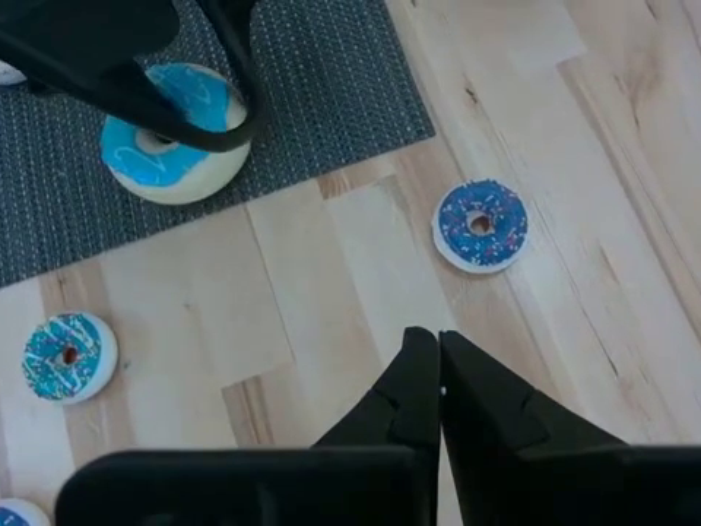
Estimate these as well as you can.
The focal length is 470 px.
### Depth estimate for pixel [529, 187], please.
The camera is 255 millimetres from pixel [529, 187].

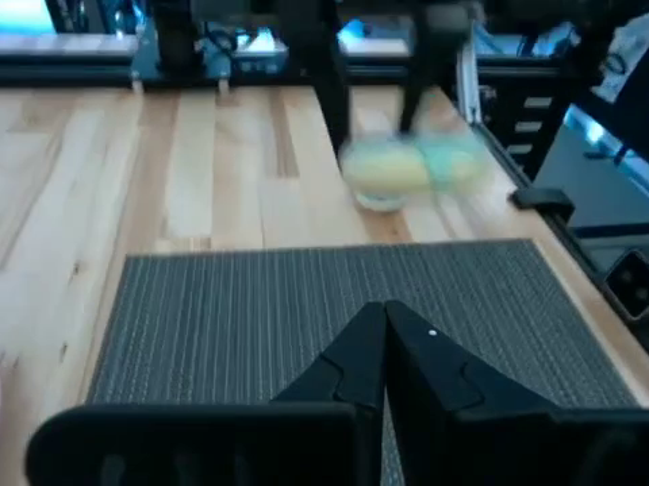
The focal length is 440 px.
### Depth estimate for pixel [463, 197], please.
The camera is 447 millimetres from pixel [463, 197].

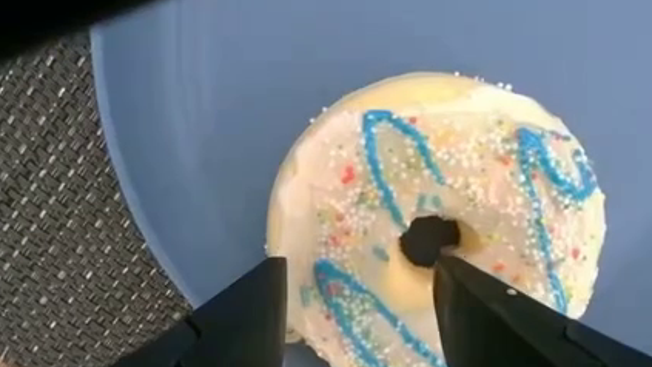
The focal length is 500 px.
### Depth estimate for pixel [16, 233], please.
The camera is 152 millimetres from pixel [16, 233].

